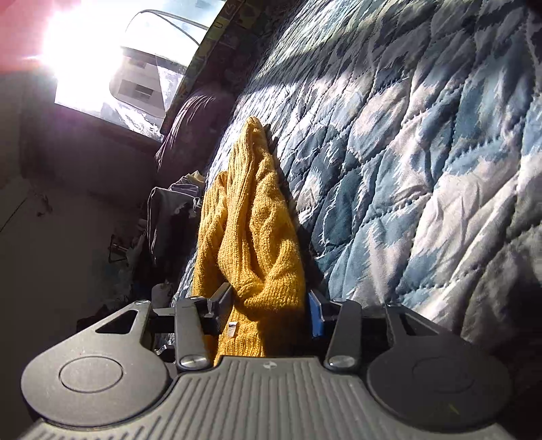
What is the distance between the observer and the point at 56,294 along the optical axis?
135.6 centimetres

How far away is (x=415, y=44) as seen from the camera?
115 mm

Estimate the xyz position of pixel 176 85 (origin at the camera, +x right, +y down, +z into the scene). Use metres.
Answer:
(-0.671, -1.053, 1.549)

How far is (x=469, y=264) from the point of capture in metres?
0.071

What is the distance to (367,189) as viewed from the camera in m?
0.136

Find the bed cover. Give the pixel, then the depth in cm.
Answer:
(423, 152), 10.2 cm

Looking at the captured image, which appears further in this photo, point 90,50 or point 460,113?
point 90,50

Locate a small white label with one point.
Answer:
(231, 329)

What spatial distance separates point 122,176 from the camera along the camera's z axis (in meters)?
2.009

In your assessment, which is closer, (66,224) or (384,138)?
(384,138)

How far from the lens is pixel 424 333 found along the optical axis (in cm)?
6.4

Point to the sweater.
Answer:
(250, 216)

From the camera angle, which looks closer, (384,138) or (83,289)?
(384,138)

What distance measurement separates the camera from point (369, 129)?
0.476 ft

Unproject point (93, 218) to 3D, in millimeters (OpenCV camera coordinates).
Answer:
(-1624, -94, 1944)

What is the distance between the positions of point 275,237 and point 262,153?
0.133 metres

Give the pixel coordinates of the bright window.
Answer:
(112, 58)

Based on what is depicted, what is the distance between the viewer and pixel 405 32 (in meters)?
0.126

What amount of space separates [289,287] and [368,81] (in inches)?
6.24

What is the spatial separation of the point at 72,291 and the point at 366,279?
208.6 cm

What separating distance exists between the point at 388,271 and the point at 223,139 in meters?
1.021
